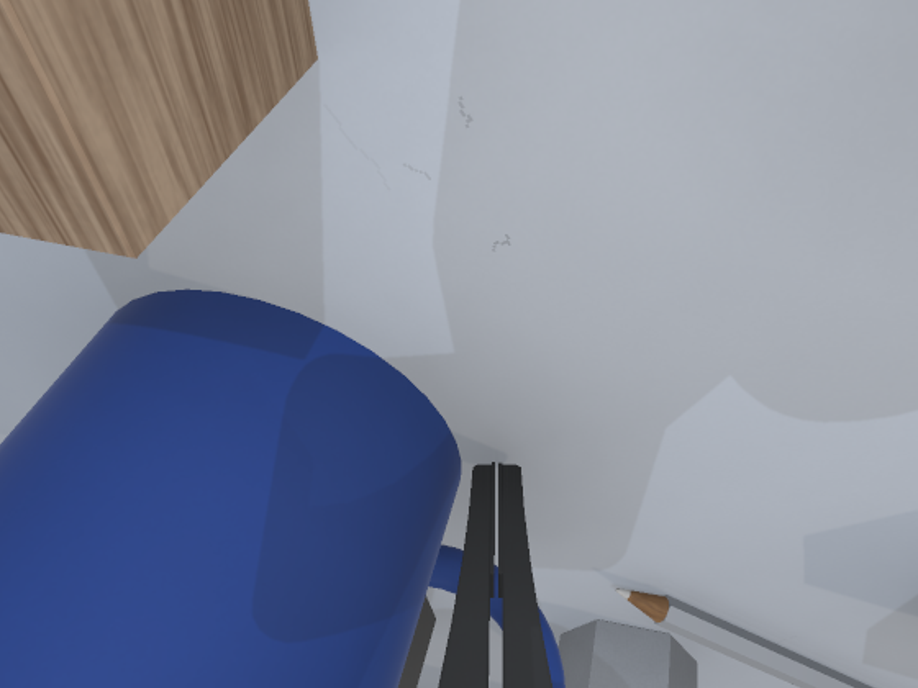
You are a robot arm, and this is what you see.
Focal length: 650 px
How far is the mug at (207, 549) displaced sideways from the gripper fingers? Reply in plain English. Measured sideways from the fingers, the position of the mug at (207, 549) is 4 centimetres to the left.
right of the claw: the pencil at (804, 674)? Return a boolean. True
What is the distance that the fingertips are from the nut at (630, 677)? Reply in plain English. The Euclidean distance from the gripper fingertips to the nut at (630, 677) is 9 centimetres.
